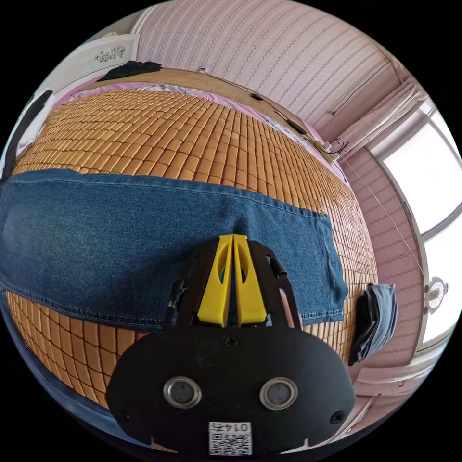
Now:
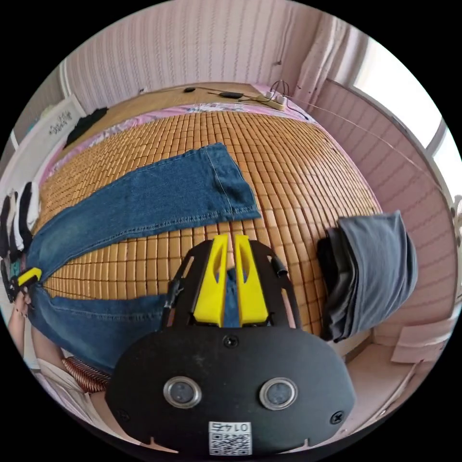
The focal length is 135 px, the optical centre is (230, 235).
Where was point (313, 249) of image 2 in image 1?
[354, 302]
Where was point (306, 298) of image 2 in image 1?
[348, 335]
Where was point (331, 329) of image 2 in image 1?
[358, 355]
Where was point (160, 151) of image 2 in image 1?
[262, 156]
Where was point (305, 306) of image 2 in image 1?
[347, 340]
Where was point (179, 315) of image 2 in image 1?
on the gripper
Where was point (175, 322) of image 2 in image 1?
on the gripper
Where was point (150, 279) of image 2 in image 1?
hidden
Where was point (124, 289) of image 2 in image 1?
hidden
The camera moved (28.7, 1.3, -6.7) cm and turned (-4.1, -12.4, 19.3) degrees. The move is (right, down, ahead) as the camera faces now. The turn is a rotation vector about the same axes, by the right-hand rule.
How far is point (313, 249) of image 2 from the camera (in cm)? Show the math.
In image 1: (354, 302)
Lens distortion: too large to triangulate
Estimated depth ~ 25.1 cm
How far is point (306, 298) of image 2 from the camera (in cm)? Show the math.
In image 1: (348, 335)
Lens distortion: too large to triangulate
Estimated depth ~ 21.5 cm
